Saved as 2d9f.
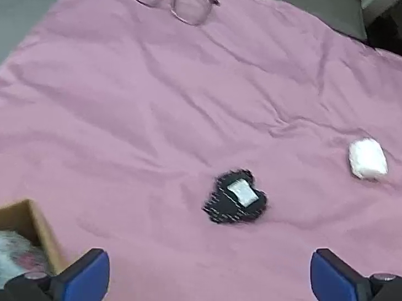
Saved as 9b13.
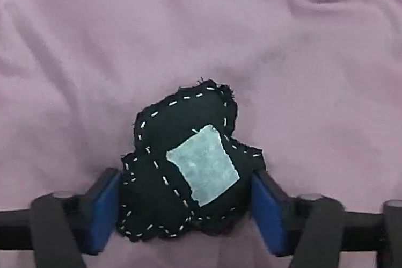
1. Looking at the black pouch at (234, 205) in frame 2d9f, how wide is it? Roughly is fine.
57 millimetres
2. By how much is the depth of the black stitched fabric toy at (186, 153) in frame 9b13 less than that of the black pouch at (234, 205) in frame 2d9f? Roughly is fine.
275 millimetres
